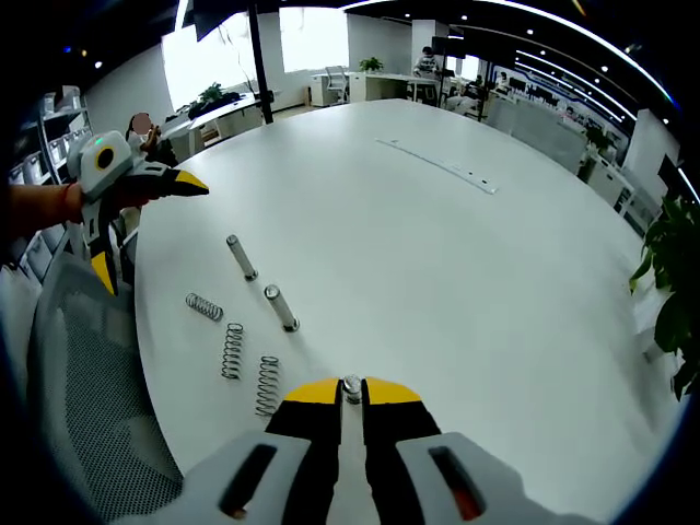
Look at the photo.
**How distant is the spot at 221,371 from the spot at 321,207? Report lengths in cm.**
24.5

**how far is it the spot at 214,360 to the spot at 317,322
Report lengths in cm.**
11.1

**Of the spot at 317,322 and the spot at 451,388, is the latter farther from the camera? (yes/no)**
no

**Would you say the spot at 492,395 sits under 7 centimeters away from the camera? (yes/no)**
no

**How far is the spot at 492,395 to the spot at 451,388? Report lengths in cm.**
4.3

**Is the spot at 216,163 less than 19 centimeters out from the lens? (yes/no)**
no

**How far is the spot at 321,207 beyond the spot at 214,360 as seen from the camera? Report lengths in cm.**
13.7

